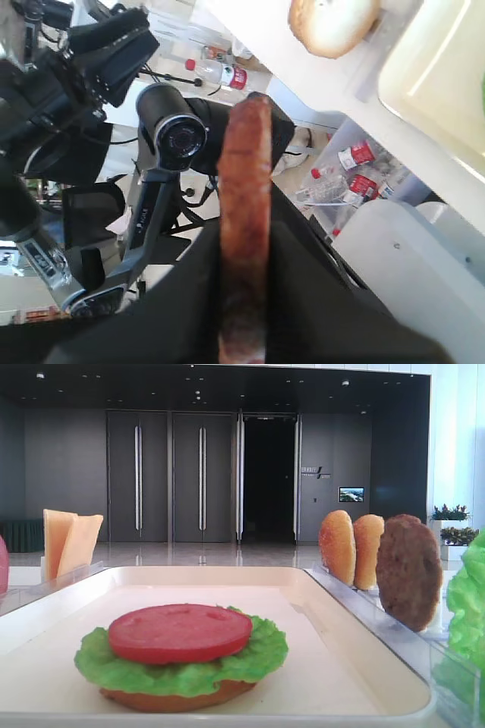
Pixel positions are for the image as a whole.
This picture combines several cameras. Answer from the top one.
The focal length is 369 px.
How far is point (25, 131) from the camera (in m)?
0.357
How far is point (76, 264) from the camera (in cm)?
53.1
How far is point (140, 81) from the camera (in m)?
0.936
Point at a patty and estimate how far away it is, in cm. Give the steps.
Pixel: (245, 197)
Edges: (219, 229), (270, 229)
Apparent span = 270 - 219 = 51 px
Physical span ≈ 1.3 cm
Distance = focal length · physical span / apparent span = 369 · 1.3 / 51 = 9.4 cm
